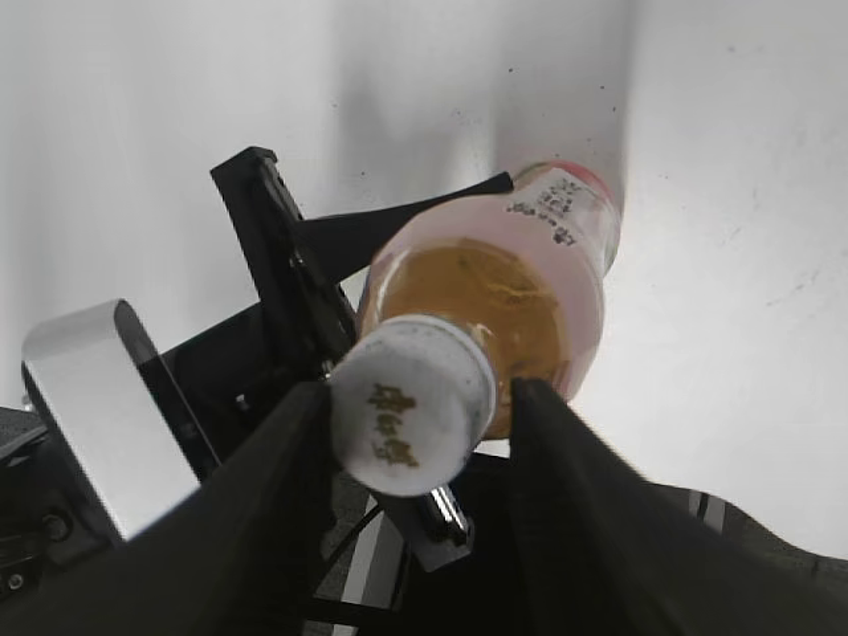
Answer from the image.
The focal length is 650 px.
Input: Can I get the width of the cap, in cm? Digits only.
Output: 2.6
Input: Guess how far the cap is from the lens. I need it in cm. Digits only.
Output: 10.5
